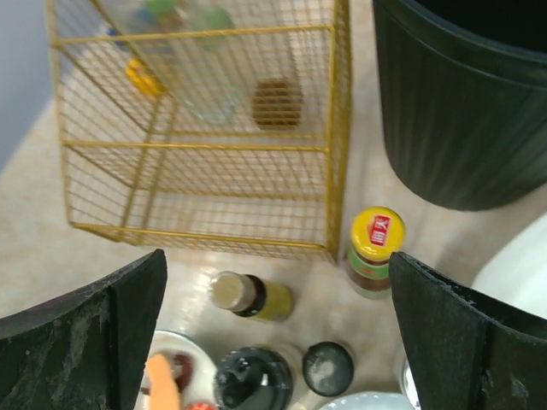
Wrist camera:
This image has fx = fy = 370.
| L/R of the bottle located at column 255, row 298 w.r.t. gripper | left |
| jaw tips to the bottle located at column 255, row 298 forward along the approach axis (centimetres) | 6 |
